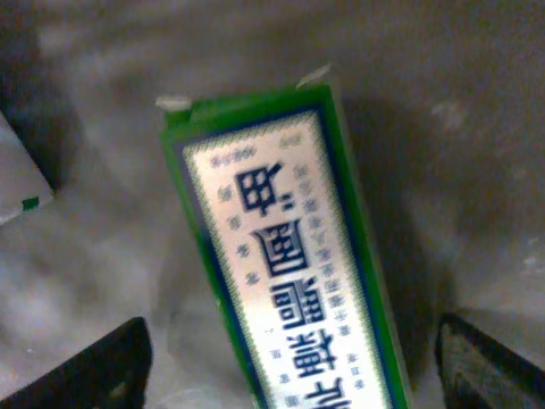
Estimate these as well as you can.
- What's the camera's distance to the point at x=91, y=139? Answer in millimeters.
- 98 millimeters
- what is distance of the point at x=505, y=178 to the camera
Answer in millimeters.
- 90 millimeters
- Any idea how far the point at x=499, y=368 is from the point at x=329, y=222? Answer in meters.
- 0.041 meters
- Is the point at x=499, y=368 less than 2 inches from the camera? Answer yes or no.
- no
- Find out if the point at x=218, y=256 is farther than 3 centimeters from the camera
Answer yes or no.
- yes
